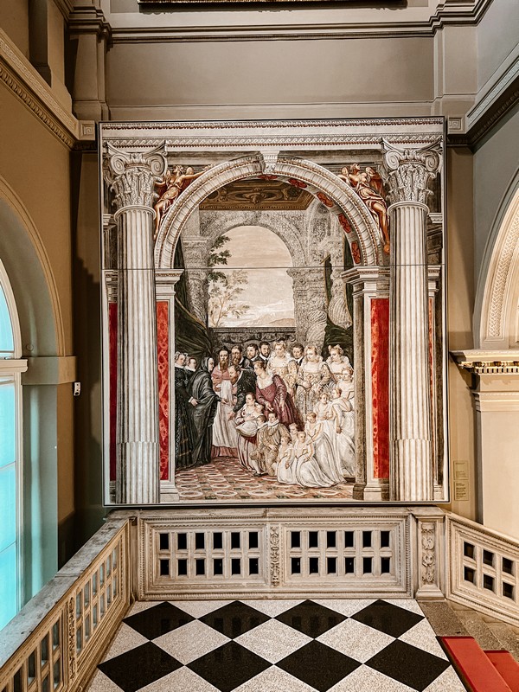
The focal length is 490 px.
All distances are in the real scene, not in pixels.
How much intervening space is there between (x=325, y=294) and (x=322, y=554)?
204cm

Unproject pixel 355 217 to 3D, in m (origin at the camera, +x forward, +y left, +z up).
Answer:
(3.95, -0.77, 1.04)

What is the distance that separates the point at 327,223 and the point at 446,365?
1490 mm

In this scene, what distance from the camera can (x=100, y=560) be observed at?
3066mm

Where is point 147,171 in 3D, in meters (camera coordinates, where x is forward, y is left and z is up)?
(3.90, 0.89, 1.39)

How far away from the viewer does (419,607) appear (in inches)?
142

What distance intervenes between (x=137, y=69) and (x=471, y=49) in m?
2.71

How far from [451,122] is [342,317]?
1.80m

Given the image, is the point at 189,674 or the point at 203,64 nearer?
the point at 189,674

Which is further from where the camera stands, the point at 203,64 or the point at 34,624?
the point at 203,64

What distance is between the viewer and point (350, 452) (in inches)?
155

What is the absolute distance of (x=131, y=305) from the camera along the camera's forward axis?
3.88m

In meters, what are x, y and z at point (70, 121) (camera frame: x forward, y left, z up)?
(3.78, 1.46, 1.73)

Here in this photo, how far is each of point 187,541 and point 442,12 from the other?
465cm

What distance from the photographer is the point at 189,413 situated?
154 inches

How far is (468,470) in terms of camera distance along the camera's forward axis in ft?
13.3

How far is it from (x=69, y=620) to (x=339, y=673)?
1.56 m

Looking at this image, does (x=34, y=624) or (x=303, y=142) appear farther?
(x=303, y=142)

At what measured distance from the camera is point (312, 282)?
3930 millimetres

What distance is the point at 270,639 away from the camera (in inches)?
125

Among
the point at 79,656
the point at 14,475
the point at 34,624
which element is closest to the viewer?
the point at 34,624

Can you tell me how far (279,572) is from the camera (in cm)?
377

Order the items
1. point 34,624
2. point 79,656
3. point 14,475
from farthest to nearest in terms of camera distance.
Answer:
point 14,475, point 79,656, point 34,624
